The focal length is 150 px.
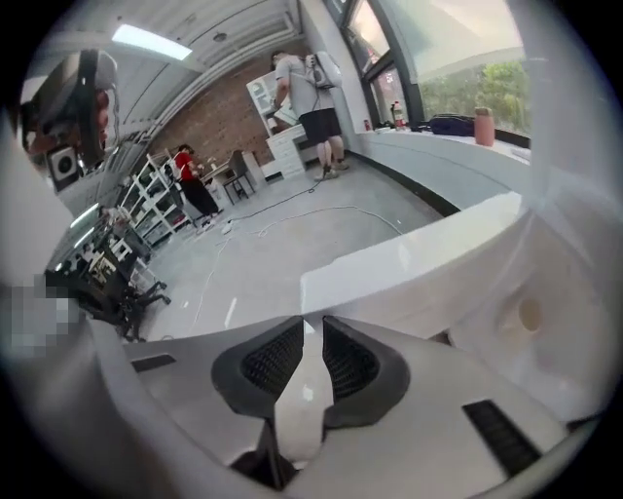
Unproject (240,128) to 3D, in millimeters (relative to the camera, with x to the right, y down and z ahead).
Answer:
(-1461, -2428, 2378)

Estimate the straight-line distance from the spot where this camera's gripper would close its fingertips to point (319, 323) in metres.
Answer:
0.015

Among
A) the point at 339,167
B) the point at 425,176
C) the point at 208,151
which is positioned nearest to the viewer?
the point at 425,176

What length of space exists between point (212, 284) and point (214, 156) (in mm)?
3338

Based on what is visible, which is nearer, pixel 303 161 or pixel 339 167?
pixel 339 167

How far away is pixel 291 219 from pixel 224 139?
301.6cm

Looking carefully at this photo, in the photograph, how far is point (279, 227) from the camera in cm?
112.5

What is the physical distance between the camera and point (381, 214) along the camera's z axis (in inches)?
31.88

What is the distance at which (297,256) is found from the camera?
30.87 inches

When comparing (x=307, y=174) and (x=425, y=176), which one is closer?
(x=425, y=176)

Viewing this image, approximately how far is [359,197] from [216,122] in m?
3.456

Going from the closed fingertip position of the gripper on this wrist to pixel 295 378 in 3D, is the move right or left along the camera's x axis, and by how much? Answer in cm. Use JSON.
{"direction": "left", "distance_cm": 4.2}

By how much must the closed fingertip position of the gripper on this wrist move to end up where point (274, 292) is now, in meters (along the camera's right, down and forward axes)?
(-0.167, 0.162, 0.540)

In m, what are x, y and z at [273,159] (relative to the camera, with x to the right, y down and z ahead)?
(-0.835, -1.864, 2.846)

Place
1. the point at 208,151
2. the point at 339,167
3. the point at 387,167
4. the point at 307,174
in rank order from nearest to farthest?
the point at 387,167, the point at 339,167, the point at 307,174, the point at 208,151

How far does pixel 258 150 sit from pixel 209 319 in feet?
10.646

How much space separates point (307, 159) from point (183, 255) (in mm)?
2709

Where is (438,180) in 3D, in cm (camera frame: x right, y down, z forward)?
(64.4, -33.3, 57.6)

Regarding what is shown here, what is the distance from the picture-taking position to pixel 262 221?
134.9cm

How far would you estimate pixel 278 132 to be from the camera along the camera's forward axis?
2354 mm

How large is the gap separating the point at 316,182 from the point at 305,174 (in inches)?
27.27

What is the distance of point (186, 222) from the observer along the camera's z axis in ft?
8.959

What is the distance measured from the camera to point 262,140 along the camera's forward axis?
8.490ft

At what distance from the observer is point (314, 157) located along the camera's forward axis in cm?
272.6

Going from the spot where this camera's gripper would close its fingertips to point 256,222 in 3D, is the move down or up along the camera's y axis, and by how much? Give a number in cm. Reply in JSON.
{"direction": "up", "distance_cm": 28.2}

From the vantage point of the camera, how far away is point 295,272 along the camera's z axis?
2.302 feet

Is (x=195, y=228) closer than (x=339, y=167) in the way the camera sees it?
No
